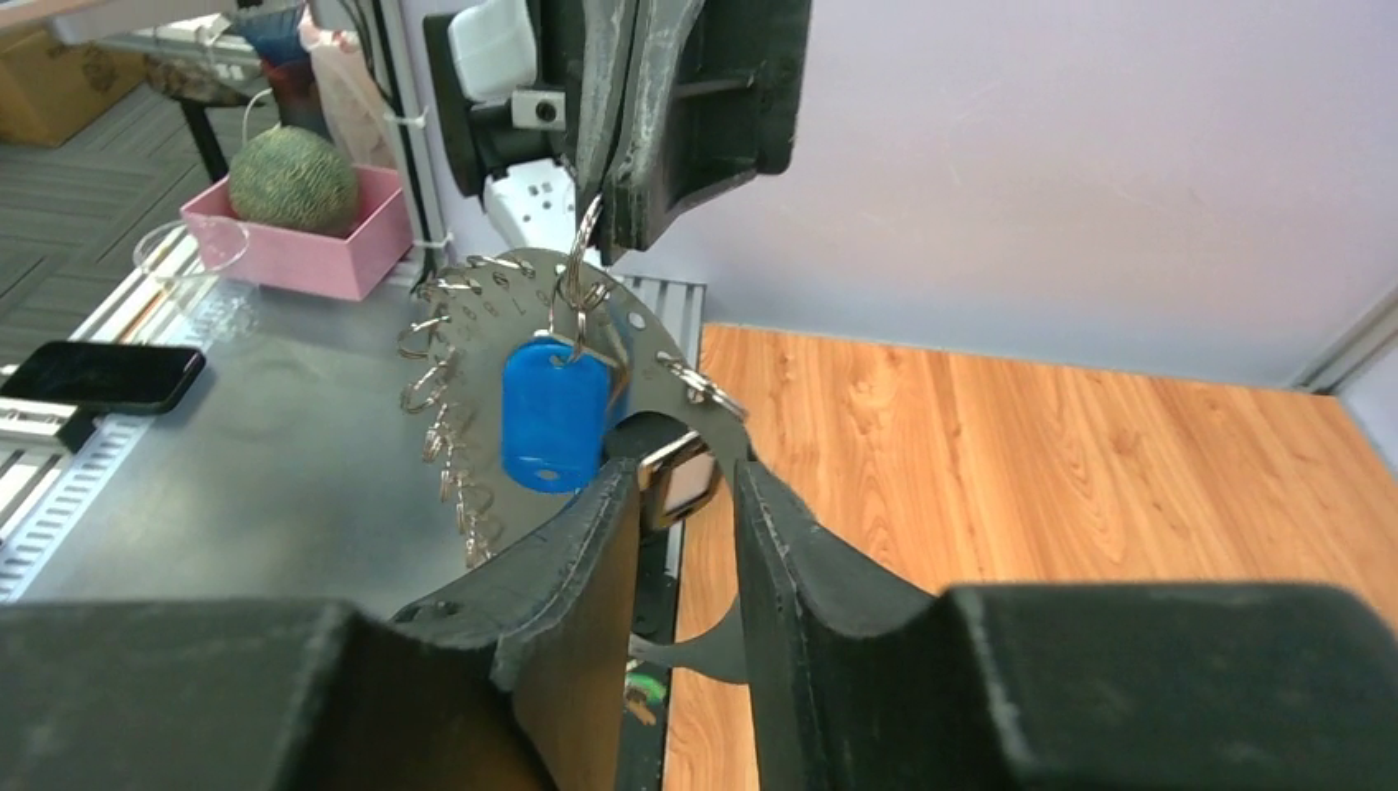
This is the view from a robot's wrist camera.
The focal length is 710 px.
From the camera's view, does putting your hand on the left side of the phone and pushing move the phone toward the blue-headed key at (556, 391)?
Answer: yes
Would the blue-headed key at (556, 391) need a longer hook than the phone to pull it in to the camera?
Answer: no
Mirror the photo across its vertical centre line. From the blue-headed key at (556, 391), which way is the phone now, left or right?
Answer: right
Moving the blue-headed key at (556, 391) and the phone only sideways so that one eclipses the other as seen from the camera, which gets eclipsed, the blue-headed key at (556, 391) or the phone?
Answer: the phone
